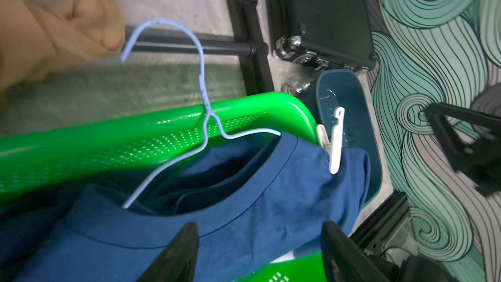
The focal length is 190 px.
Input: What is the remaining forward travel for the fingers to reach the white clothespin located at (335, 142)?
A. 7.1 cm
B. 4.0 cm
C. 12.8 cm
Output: C.
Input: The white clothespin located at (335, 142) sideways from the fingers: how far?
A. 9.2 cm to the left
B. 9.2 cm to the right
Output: B.
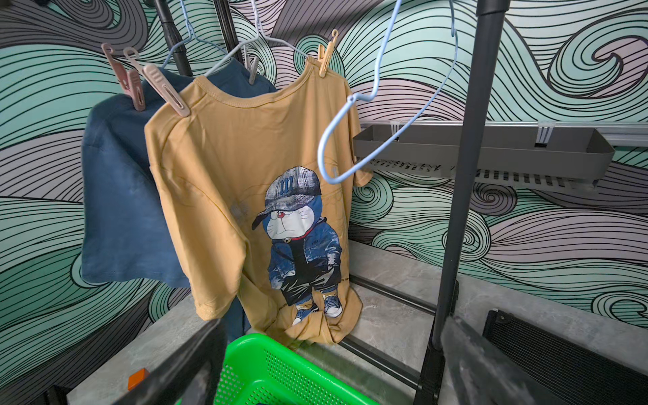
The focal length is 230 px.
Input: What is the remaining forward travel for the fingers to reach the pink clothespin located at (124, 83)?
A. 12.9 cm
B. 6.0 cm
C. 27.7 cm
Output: C.
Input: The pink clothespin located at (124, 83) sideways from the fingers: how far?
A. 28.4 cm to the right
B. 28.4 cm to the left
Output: B.
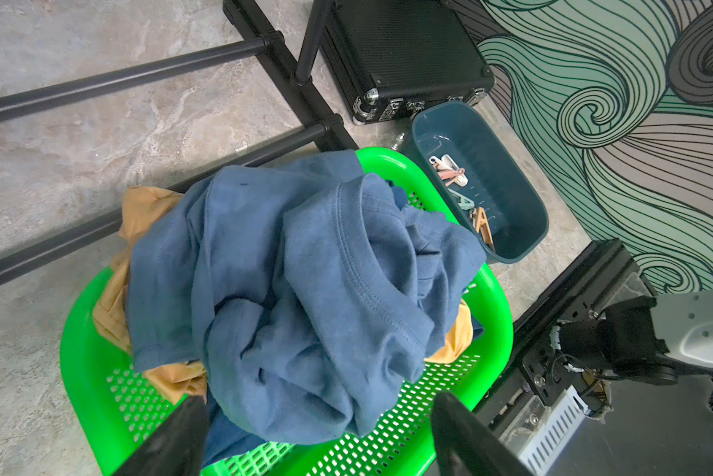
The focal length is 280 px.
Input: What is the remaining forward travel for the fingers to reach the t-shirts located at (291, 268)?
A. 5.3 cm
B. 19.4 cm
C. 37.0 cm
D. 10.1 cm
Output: D.
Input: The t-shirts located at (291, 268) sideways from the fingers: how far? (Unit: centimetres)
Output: 1.8 cm to the left
